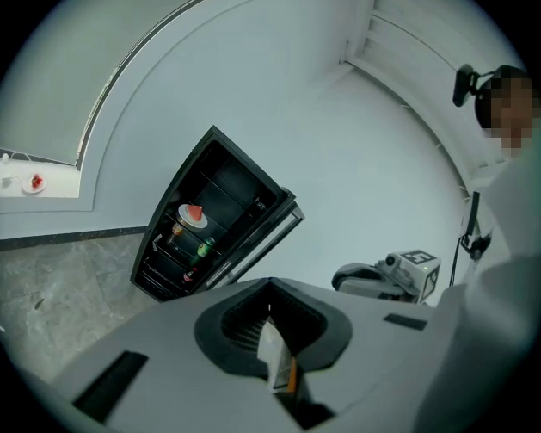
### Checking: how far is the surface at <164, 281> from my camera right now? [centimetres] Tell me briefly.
The distance between the lens and the surface at <164, 281> is 67.7 cm.

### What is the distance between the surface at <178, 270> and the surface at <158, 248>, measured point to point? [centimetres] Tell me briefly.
The 3D distance between the surface at <178, 270> and the surface at <158, 248> comes to 27.0 cm.

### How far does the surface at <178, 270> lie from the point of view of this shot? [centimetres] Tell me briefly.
The z-distance from the camera to the surface at <178, 270> is 73.2 cm.

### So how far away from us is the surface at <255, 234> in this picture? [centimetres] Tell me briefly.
From where the picture was taken, the surface at <255, 234> is about 49.6 cm away.

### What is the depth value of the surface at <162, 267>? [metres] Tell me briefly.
The surface at <162, 267> has a depth from the camera of 0.710 m.

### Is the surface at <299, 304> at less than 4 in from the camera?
yes

